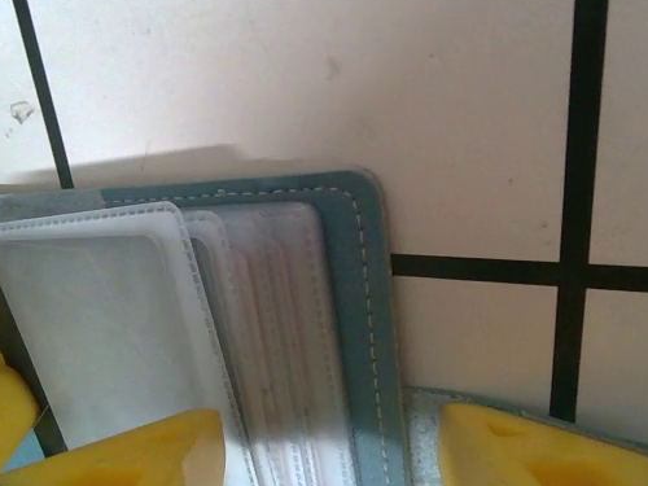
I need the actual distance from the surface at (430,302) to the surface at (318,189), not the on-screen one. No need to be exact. 0.03m
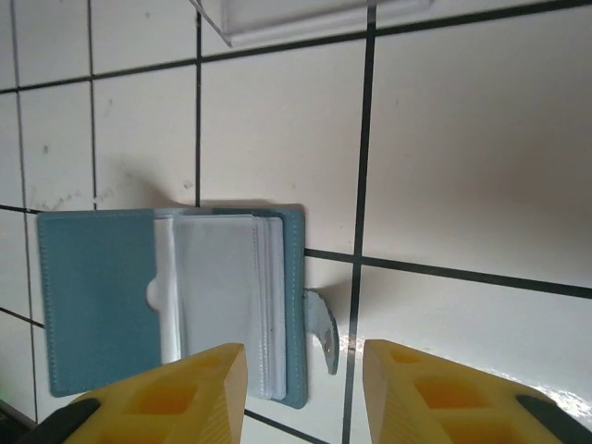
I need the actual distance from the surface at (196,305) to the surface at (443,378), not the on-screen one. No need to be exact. 0.17m
